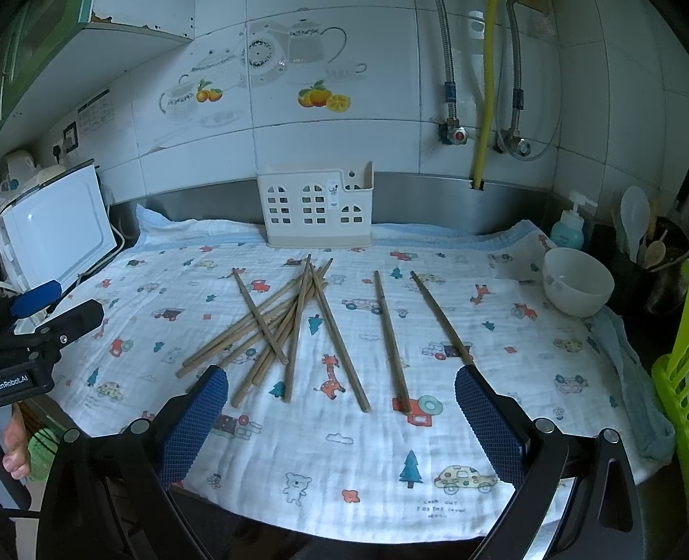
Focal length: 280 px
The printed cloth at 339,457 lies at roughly 8 inches from the camera.
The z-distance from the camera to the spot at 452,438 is 8 inches.
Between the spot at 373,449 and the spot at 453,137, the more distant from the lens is the spot at 453,137.
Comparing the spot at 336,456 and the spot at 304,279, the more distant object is the spot at 304,279.
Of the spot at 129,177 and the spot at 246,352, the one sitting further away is the spot at 129,177.
